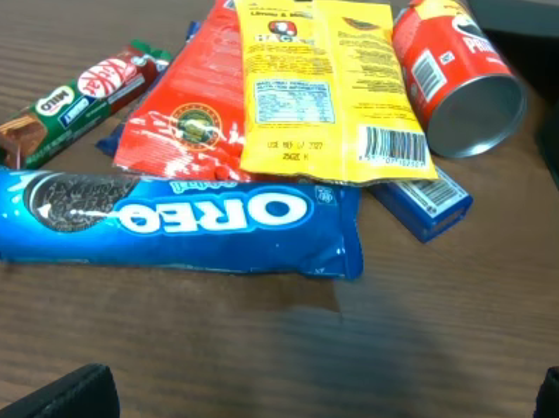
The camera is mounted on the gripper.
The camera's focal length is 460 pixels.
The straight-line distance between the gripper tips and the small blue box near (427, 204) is 18 centimeters.
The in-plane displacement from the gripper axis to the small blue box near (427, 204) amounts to 6 centimeters right and 3 centimeters down.
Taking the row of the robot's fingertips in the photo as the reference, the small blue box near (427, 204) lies above it.
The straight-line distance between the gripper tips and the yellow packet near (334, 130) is 17 centimeters.
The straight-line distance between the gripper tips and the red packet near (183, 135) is 20 centimeters.
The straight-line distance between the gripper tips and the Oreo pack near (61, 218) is 16 centimeters.
